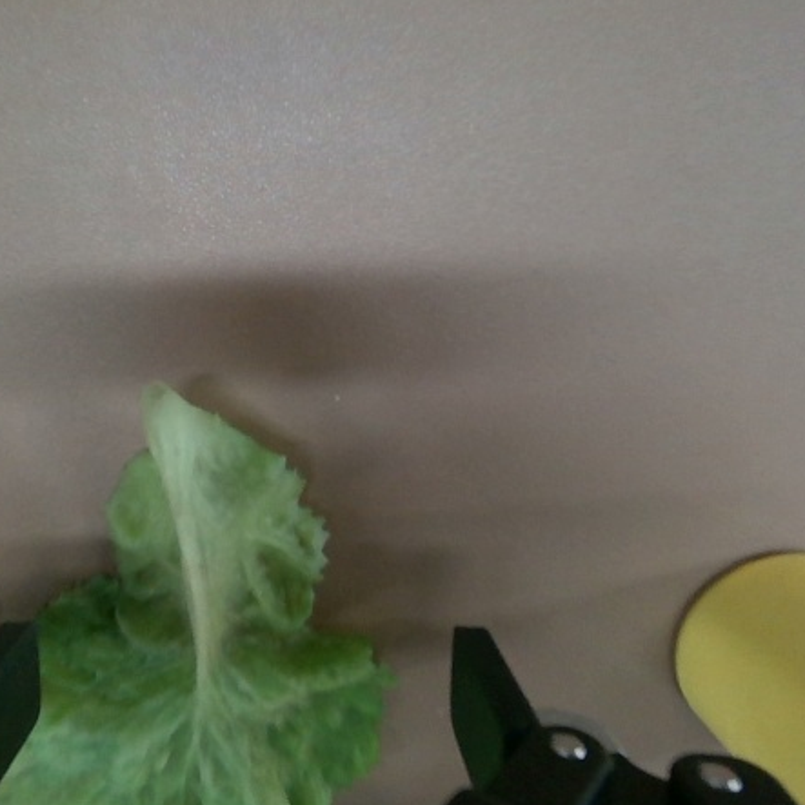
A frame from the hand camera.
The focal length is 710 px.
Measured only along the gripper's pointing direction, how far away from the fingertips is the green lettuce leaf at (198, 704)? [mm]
29
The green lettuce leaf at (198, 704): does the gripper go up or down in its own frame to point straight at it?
down
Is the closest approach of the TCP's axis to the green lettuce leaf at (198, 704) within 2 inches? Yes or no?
yes
